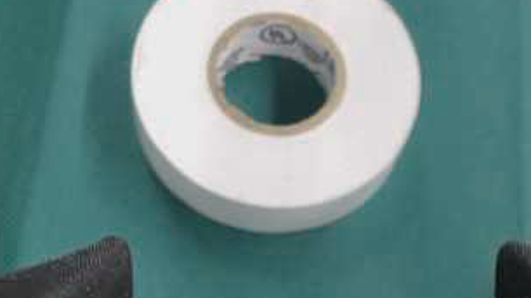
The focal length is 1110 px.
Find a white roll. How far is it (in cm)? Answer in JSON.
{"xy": [268, 2], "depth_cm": 29.1}
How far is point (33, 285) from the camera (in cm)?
13.7
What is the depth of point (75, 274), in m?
0.14
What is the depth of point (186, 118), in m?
0.28
